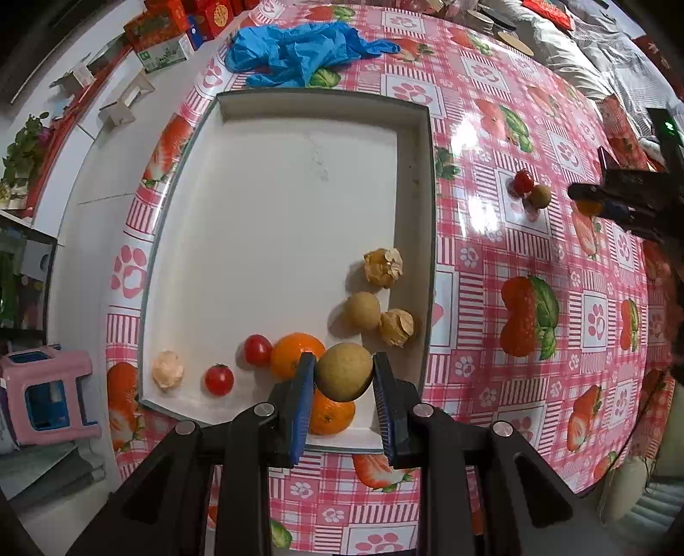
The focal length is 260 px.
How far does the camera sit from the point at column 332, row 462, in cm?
Around 19 cm.

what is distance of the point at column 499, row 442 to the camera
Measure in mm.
Around 58 mm.

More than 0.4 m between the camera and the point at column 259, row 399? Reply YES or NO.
NO.

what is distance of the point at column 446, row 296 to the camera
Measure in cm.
Around 21 cm.

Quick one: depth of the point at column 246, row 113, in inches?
Around 8 in.

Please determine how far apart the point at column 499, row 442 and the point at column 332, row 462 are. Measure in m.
Around 0.17 m.

